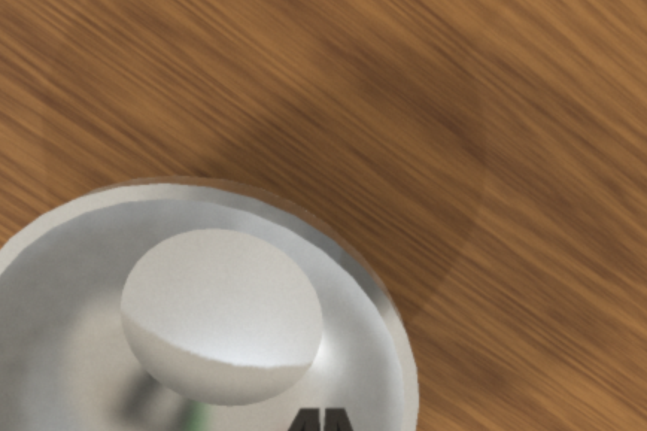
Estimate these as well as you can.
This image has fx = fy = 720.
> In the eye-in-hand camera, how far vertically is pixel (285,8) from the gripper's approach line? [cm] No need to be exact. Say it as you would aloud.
Seven centimetres up
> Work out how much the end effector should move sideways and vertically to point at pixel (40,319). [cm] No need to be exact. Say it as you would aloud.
Seven centimetres left; zero centimetres up
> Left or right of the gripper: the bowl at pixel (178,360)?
Left
